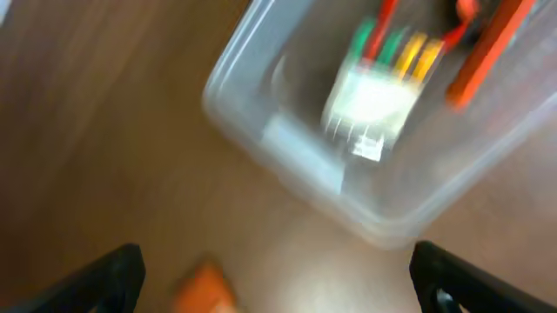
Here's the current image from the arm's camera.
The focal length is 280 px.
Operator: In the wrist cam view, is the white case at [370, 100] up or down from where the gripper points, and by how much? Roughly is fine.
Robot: Up 11 mm
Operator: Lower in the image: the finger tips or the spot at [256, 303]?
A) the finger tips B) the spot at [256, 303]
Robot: B
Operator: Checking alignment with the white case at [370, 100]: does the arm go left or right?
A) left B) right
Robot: B
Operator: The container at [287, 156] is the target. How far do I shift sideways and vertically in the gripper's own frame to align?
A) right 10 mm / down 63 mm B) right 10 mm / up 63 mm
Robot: A
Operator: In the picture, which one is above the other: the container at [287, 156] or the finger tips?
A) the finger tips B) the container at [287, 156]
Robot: B
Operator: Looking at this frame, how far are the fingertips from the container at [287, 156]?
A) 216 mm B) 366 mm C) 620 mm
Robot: A
